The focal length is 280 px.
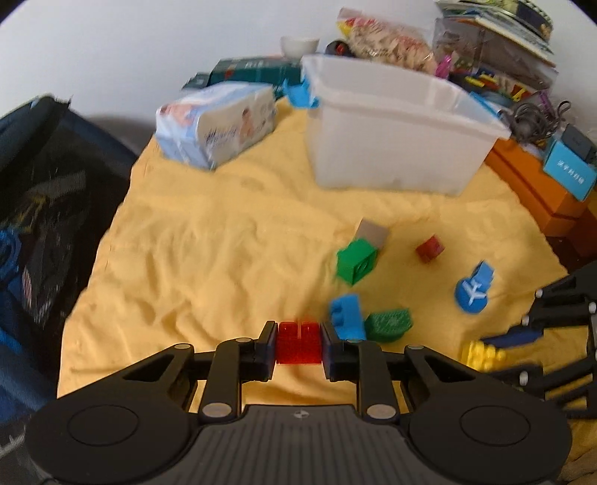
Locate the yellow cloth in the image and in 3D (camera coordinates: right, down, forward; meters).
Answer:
(205, 261), at (-0.087, -0.004, 0.252)

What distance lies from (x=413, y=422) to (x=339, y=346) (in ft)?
0.180

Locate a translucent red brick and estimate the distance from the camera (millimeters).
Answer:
[299, 347], 133 millimeters

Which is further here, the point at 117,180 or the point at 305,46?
the point at 117,180

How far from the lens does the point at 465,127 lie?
261 millimetres

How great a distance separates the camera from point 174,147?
327 mm

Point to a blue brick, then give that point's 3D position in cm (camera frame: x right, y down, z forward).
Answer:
(349, 316), at (3.9, 3.9, 20.9)

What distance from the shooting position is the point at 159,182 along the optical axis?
31.5 centimetres

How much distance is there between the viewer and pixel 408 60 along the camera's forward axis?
1.583 feet

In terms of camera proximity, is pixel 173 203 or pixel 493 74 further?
pixel 493 74

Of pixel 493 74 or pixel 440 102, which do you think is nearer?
pixel 440 102

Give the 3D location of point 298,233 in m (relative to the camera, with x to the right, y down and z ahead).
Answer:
(0.000, -0.032, 0.282)

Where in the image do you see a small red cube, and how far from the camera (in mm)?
[430, 249], 268 mm

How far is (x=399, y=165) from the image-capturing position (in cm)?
32.0

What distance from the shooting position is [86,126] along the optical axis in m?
0.452

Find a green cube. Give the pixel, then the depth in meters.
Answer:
(356,263), 0.234 meters

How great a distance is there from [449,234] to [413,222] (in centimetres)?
5.2

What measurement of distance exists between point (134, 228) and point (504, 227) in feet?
1.606

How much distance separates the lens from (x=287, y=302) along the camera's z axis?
0.235 metres

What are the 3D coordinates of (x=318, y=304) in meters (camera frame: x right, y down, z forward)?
(0.017, 0.033, 0.237)

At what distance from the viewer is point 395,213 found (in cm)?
32.3

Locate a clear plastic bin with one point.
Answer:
(399, 124)

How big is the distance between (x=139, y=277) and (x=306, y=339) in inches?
7.14
